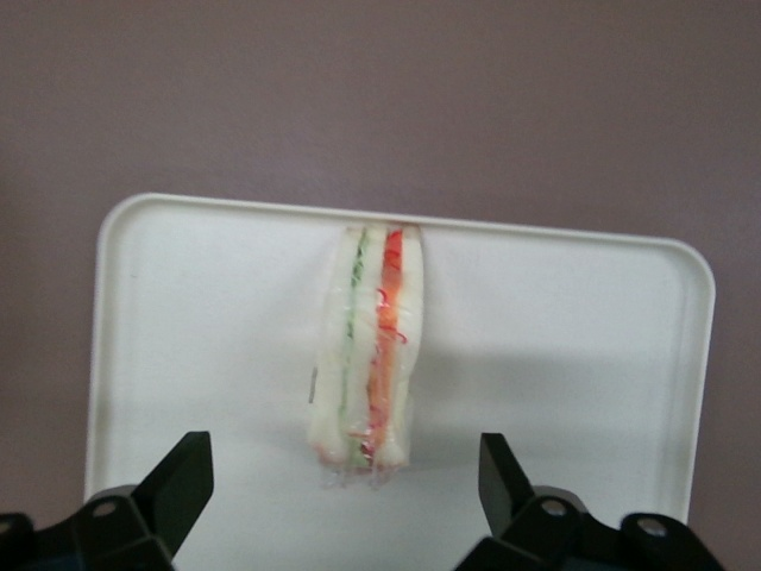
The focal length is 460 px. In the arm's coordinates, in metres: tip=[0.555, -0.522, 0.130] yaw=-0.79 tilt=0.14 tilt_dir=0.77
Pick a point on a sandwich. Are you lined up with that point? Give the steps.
Sandwich: at (368, 358)
Spot straight below the gripper: (359, 392)
Error right in the image ≈ 0.004 m
Error up in the image ≈ 0.017 m
Image right, in the arm's axes = (cos(yaw), sin(yaw)) = (cos(-0.79), sin(-0.79)) = (0.704, -0.710)
Image up, in the arm's axes = (-sin(yaw), cos(yaw)) = (0.710, 0.704)
Move = error right × image right + error up × image up = 0.004 × (0.704, -0.710) + 0.017 × (0.710, 0.704) = (0.015, 0.009) m
Target = tip + move = (0.555, -0.522) + (0.015, 0.009) = (0.570, -0.513) m
Distance to move = √(0.015² + 0.009²) = 0.017 m
Lined up (within 0.02 m)? 0.017 < 0.02, so yes
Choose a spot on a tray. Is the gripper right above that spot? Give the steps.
Tray: at (571, 358)
Spot straight below the gripper: (359, 392)
Error right in the image ≈ 0.132 m
Error up in the image ≈ 0.004 m
Image right, in the arm's axes = (cos(yaw), sin(yaw)) = (cos(-0.79), sin(-0.79)) = (0.704, -0.710)
Image up, in the arm's axes = (-sin(yaw), cos(yaw)) = (0.710, 0.704)
Move = error right × image right + error up × image up = 0.132 × (0.704, -0.710) + 0.004 × (0.710, 0.704) = (0.096, -0.091) m
Target = tip + move = (0.555, -0.522) + (0.096, -0.091) = (0.651, -0.613) m
Distance to move = √(0.096² + (-0.091)²) = 0.132 m
Lined up (within 0.02 m)? 0.132 ≥ 0.02, so no
